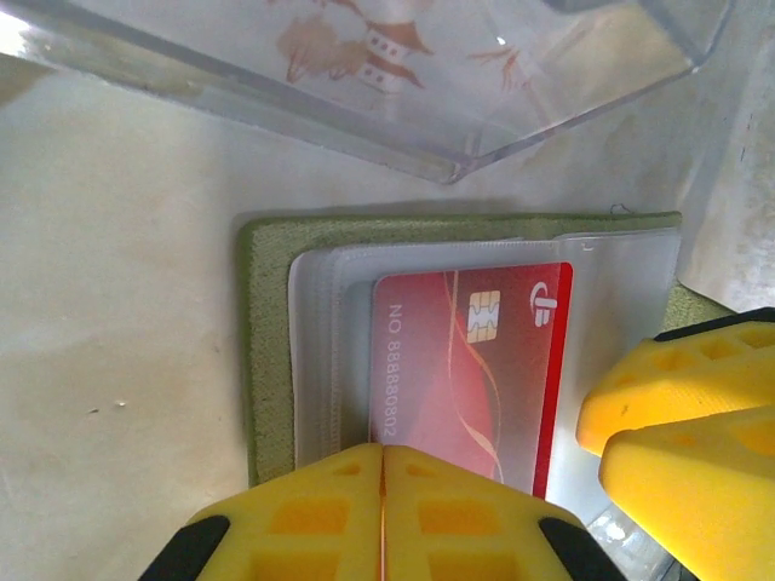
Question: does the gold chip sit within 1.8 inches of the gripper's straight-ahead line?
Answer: Yes

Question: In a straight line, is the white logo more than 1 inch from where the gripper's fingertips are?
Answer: Yes

